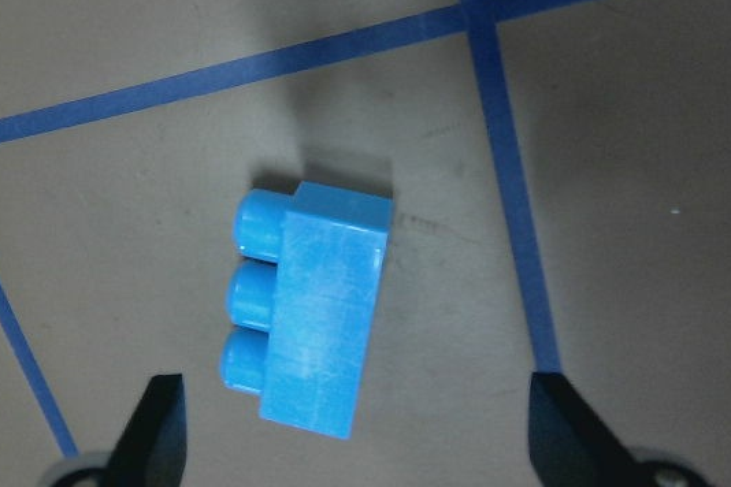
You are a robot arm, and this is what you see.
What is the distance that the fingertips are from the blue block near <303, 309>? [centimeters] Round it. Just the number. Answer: 8
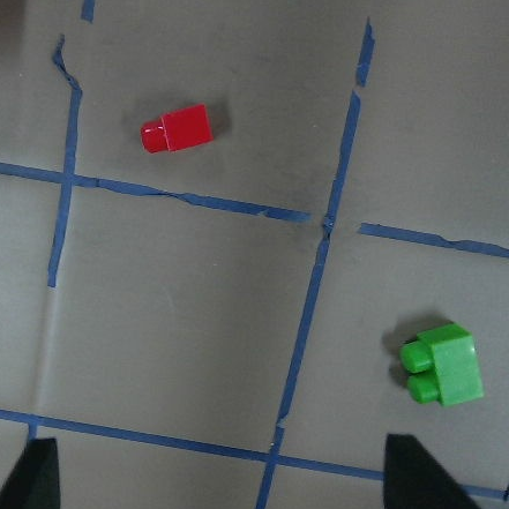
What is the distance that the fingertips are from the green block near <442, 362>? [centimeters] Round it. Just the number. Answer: 38
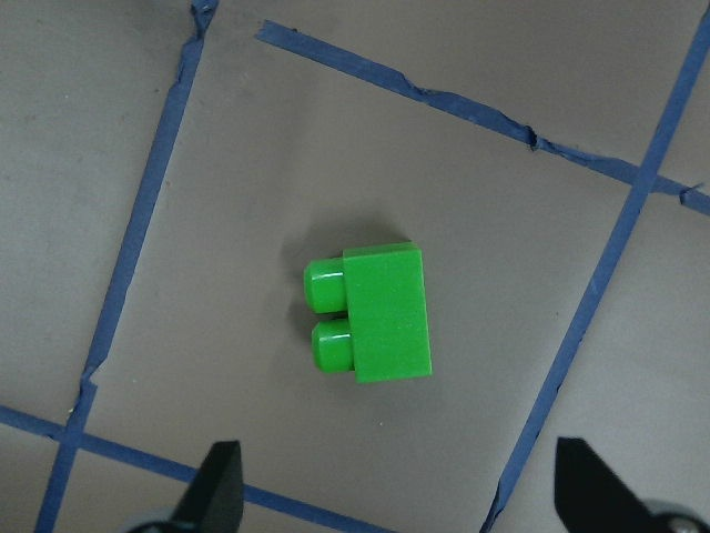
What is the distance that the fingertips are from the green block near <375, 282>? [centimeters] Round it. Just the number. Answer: 9
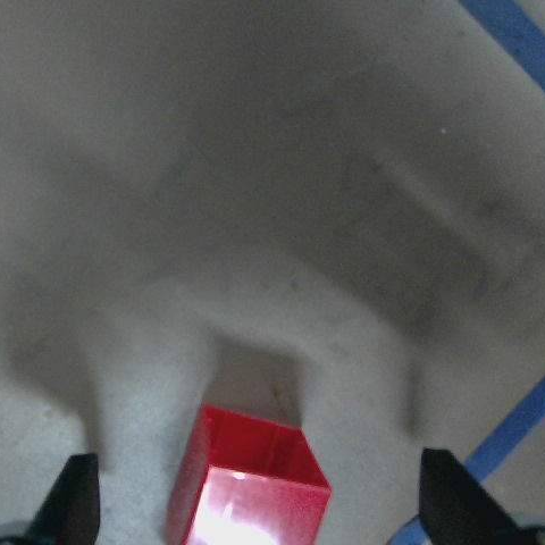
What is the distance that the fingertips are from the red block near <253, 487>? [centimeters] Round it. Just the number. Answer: 4
